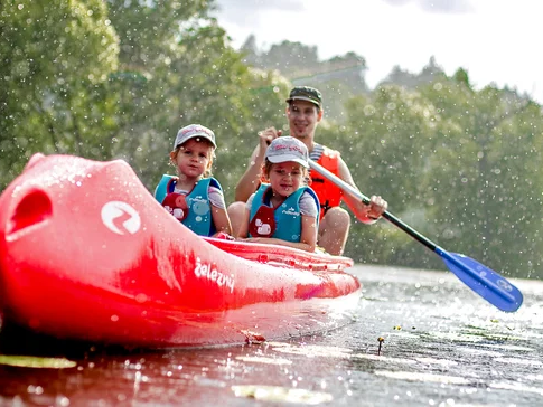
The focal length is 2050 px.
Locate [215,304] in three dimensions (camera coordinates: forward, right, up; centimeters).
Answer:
(999, -27, -49)

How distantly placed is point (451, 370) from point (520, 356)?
2.56 m

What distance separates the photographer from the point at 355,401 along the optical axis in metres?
7.64

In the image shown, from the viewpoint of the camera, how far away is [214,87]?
77402mm

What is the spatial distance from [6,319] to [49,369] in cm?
72

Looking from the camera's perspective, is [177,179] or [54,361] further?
[177,179]

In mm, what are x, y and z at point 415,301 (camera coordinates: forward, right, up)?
(25260, 1779, -1207)

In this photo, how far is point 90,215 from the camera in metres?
8.33

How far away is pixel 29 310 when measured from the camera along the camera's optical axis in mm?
7956

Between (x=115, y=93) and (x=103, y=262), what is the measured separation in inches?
2541

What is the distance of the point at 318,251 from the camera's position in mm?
16111

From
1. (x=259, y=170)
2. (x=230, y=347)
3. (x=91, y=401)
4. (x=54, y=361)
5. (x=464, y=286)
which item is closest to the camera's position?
(x=91, y=401)

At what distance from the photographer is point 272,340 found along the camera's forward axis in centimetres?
1187

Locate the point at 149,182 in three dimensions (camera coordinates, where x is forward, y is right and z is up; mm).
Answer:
(77771, -4629, 786)

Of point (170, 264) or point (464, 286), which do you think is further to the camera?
point (464, 286)

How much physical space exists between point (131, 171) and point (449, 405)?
1.98 metres

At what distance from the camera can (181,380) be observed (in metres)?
7.75

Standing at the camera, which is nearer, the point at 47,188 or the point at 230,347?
the point at 47,188

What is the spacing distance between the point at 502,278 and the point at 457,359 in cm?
501

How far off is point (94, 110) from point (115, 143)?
4.04 m

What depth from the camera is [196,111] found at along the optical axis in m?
77.7

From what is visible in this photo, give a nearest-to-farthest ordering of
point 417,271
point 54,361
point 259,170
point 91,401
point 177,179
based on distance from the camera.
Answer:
point 91,401 → point 54,361 → point 177,179 → point 259,170 → point 417,271

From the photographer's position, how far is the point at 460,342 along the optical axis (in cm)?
1413
